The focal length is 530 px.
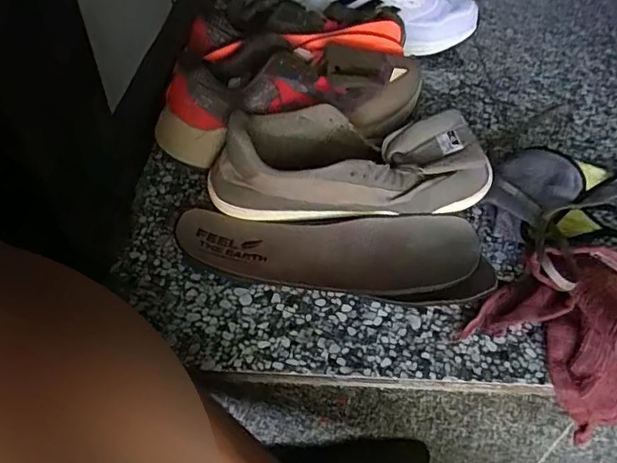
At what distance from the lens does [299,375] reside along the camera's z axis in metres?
0.42

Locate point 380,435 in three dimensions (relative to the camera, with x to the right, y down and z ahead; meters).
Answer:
(0.065, 0.185, 0.475)

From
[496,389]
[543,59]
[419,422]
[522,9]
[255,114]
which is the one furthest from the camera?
[522,9]

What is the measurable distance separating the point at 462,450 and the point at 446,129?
314 mm

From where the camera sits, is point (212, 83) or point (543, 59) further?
point (543, 59)

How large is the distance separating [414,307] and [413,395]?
73 mm

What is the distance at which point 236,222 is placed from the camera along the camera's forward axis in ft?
1.67

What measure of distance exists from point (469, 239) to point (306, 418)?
221mm

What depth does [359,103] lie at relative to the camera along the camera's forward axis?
1.889 feet

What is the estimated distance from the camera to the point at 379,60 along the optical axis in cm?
61.6

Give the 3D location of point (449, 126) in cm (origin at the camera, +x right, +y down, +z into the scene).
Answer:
(14.3, -10.6, 52.8)

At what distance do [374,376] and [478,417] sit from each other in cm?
11.0

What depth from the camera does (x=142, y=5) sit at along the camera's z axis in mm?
842

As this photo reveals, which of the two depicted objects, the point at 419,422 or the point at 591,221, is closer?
the point at 419,422

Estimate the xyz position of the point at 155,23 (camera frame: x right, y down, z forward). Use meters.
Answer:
(-0.236, -0.322, 0.831)

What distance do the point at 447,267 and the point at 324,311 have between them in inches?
4.68

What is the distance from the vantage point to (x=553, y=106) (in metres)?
0.70

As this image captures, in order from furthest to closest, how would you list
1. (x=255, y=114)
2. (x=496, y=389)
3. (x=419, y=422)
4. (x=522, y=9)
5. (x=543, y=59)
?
(x=522, y=9)
(x=543, y=59)
(x=255, y=114)
(x=419, y=422)
(x=496, y=389)

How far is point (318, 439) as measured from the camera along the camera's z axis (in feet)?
1.60

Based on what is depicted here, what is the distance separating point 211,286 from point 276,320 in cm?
6.8

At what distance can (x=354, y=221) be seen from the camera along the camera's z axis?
0.51m

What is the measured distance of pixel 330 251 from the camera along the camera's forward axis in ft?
1.64

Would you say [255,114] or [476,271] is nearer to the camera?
[476,271]
